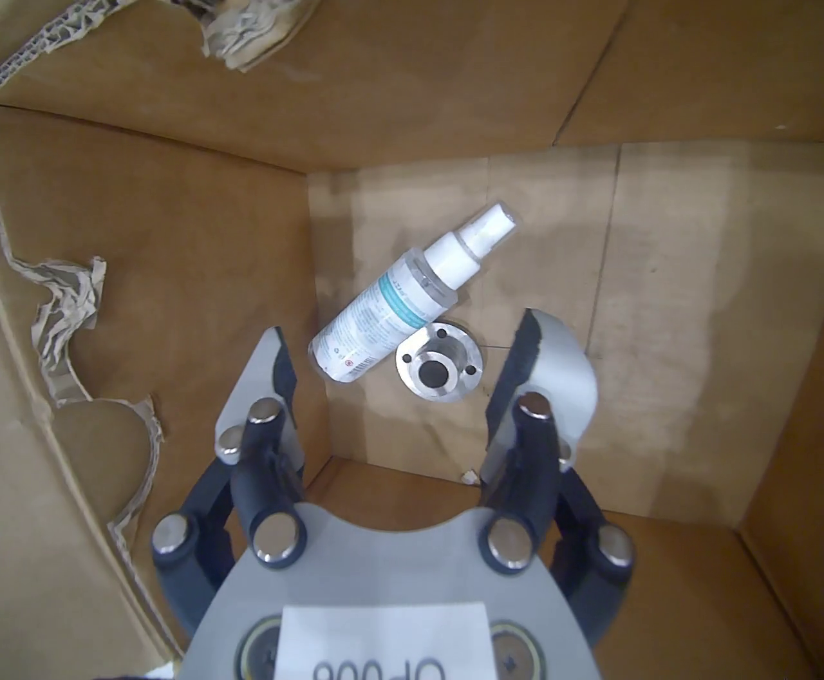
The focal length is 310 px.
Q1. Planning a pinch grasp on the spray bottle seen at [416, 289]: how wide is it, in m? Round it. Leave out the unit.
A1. 0.04

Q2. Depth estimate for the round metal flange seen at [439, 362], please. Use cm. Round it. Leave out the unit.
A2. 18

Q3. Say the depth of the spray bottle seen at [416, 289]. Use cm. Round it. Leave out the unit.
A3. 17

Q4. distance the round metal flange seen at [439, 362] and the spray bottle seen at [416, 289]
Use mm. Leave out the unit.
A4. 46

